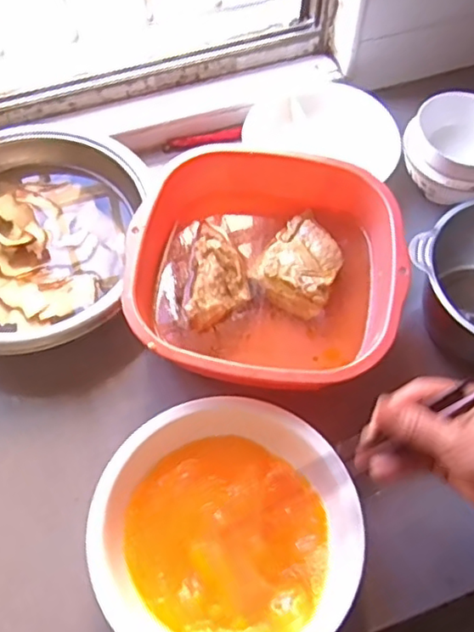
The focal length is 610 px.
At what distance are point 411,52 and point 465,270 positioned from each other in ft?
1.063

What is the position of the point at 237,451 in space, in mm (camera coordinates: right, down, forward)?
(1, 127, 574)

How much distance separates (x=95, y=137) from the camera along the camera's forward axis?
710 millimetres

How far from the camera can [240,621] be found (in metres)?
0.509

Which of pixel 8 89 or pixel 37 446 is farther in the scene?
pixel 8 89

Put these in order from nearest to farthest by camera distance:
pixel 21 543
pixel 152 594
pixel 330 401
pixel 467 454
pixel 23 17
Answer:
pixel 467 454 < pixel 152 594 < pixel 21 543 < pixel 330 401 < pixel 23 17

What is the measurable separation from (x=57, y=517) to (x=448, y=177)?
21.19 inches

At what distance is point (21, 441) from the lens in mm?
607

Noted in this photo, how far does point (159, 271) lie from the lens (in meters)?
0.625

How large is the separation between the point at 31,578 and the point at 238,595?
19.4cm

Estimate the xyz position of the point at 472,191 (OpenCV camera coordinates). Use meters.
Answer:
(0.264, -0.140, 0.676)

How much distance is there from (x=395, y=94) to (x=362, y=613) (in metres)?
0.654

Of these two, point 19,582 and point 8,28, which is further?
point 8,28

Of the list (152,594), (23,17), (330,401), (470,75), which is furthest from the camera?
(470,75)

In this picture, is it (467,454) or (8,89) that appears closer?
(467,454)

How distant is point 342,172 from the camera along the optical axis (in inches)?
24.71

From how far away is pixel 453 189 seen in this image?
67.9 cm

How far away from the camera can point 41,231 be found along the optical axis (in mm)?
687

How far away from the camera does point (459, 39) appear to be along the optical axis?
80.7 centimetres

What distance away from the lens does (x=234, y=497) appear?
1.813 ft

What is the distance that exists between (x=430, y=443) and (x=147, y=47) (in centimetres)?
67.3

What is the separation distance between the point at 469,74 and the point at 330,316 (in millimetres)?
473

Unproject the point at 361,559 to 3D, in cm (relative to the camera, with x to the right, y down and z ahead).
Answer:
(10.1, 19.7, 49.8)
